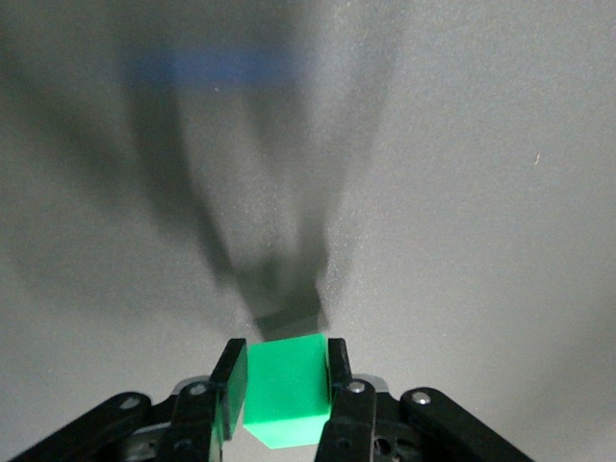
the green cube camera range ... 0.140 m
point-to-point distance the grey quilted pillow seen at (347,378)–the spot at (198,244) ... no grey quilted pillow in view
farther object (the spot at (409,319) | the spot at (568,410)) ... the spot at (568,410)
